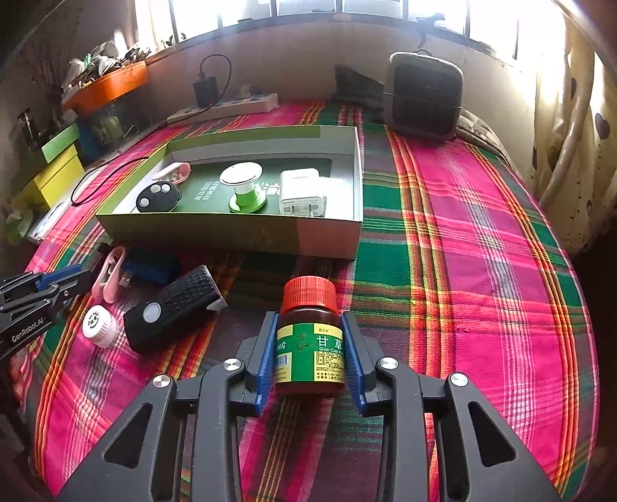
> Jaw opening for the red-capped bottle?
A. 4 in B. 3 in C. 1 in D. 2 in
C.
